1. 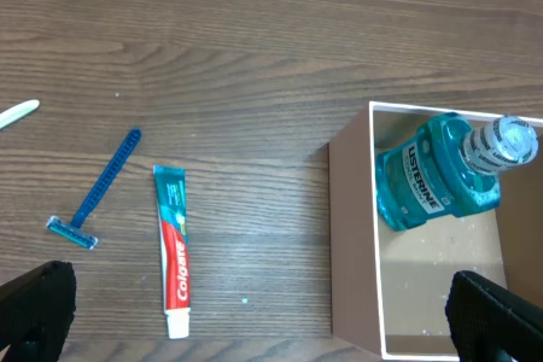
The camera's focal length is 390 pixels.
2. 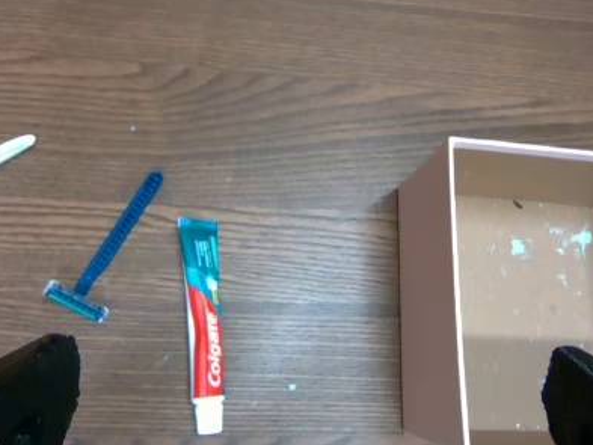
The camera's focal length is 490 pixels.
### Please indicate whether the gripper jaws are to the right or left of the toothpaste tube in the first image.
Right

